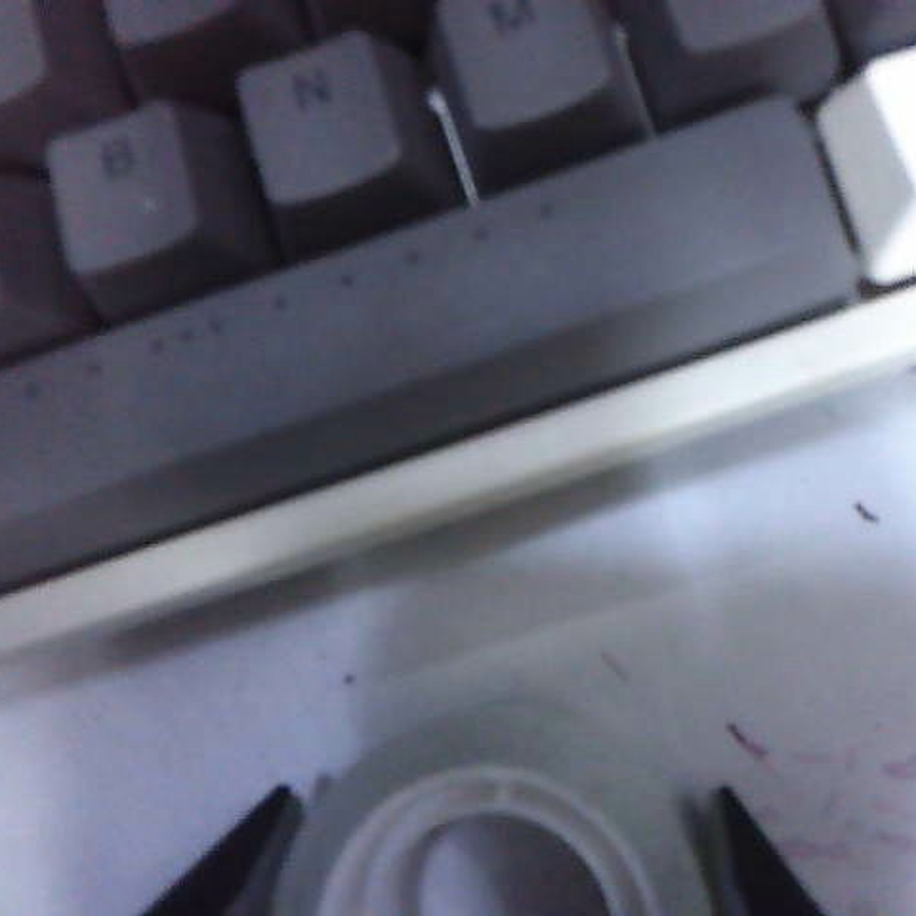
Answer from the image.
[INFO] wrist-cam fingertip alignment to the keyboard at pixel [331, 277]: Left: 0.01 m, then up: 0.06 m.
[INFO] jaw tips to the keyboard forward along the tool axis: 0.01 m.
